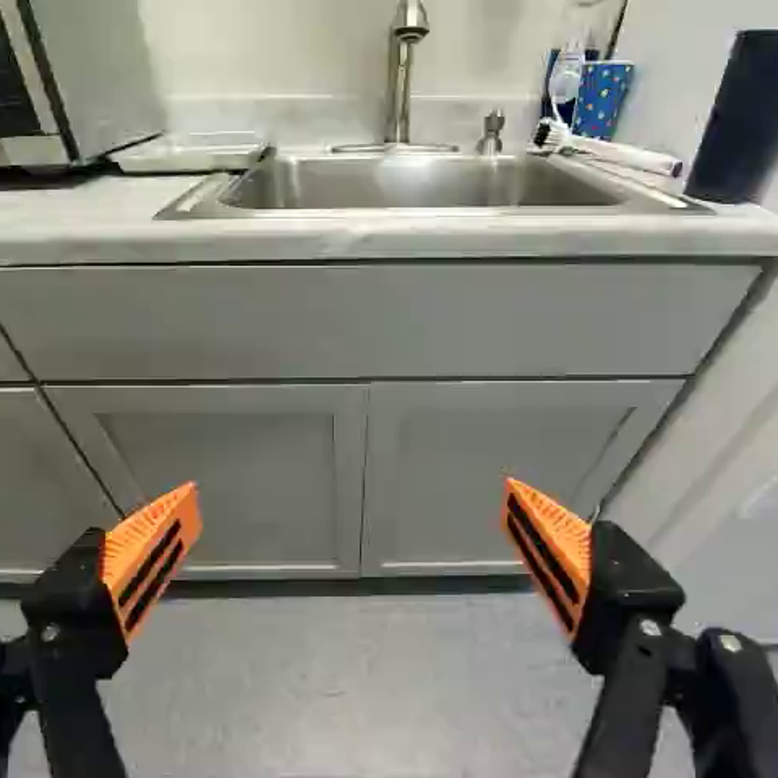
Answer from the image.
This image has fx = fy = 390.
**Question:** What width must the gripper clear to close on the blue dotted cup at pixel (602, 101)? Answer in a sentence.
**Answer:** The real-world width of the blue dotted cup at pixel (602, 101) is close to 7.7 centimeters.

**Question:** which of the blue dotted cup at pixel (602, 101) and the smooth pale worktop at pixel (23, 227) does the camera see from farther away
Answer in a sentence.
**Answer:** Comparing the smooth pale worktop at pixel (23, 227) and the blue dotted cup at pixel (602, 101), the more distant object is the blue dotted cup.

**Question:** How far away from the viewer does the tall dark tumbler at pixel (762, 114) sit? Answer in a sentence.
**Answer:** From the lens, the tall dark tumbler at pixel (762, 114) is about 39.9 centimeters away.

